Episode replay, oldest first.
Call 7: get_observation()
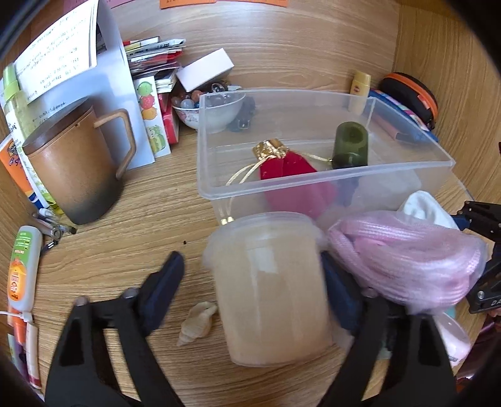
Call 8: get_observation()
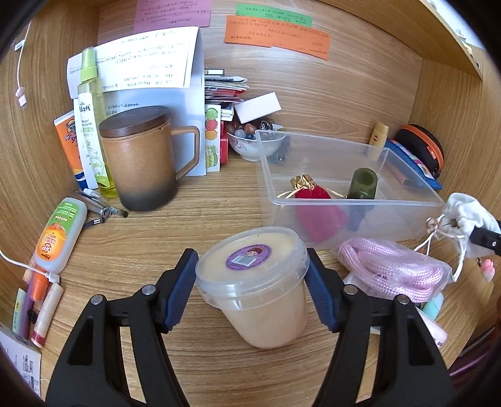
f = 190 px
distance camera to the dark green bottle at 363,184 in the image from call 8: 23.0 cm
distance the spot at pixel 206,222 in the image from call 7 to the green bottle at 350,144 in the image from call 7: 16.1 cm
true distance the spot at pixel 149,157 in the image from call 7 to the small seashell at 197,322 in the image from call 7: 19.9 cm
